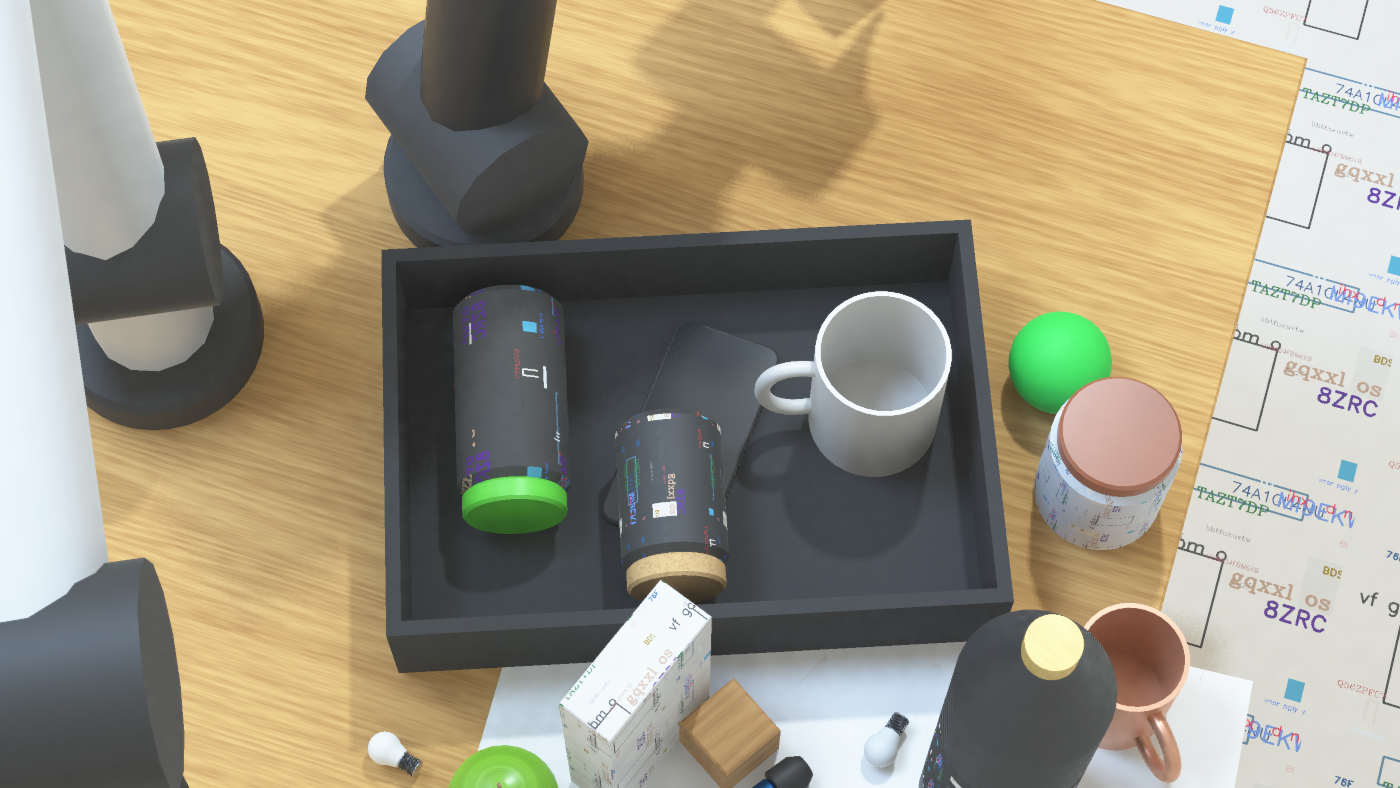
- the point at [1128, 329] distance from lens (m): 1.74
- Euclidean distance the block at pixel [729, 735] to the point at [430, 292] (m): 0.36
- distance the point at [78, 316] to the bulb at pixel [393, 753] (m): 0.33
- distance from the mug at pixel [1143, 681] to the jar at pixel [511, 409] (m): 0.43
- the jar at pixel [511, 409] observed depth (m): 1.63
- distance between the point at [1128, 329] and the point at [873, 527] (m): 0.23
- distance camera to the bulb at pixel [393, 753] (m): 1.60
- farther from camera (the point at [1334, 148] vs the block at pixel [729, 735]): point at [1334, 148]
